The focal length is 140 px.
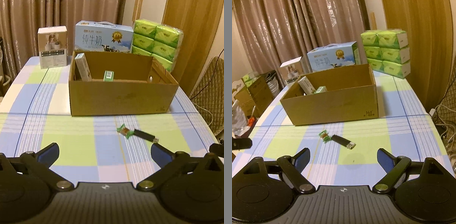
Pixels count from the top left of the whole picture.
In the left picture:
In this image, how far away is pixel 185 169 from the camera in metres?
0.079

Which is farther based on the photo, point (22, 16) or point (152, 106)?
point (22, 16)

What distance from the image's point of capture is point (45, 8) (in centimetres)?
101.4

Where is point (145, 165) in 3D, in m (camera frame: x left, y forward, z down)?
(-0.086, 0.337, 0.138)

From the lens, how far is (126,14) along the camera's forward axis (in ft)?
3.706

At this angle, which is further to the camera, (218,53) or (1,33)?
(1,33)

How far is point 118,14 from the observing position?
1.265 m

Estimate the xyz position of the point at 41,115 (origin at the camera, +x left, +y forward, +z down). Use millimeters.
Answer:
(220, 404, 12)

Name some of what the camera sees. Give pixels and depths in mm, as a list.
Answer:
- white product box [52, 46]: 537 mm
- tall white carton [83, 67]: 468 mm
- checked tablecloth [71, 133]: 379 mm
- blue milk case [103, 37]: 586 mm
- cardboard box [120, 97]: 400 mm
- green-wrapped candy [124, 131]: 400 mm

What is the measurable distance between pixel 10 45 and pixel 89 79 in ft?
4.435

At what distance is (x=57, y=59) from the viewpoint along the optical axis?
1.951 ft

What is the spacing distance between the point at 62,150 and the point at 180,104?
1.600 ft

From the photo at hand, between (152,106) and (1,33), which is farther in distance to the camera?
(1,33)

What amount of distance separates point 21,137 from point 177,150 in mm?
455

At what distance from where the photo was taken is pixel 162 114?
490mm

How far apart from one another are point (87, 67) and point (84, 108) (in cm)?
17.9

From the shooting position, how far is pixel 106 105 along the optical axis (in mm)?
412

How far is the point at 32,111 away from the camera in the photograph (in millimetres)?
409
